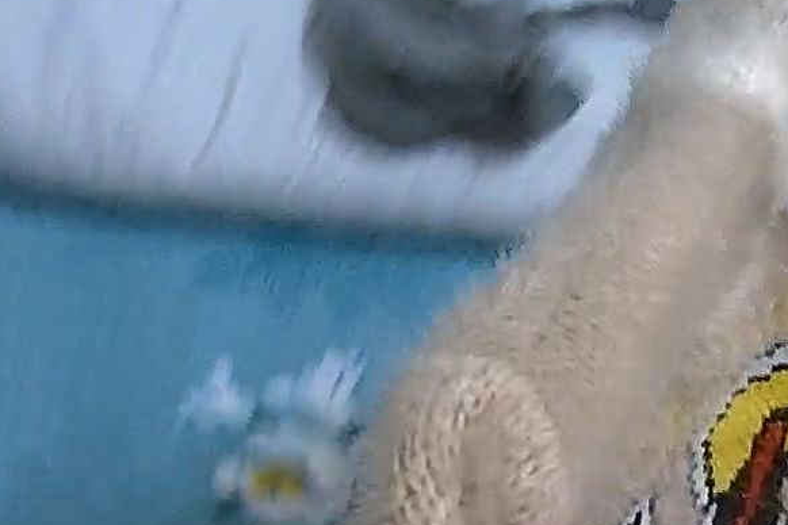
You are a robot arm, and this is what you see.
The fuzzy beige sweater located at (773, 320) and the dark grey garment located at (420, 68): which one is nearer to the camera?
the fuzzy beige sweater

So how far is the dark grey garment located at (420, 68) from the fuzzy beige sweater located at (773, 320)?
I'd say 29.9 cm.

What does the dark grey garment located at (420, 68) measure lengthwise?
That's around 15.9 cm.

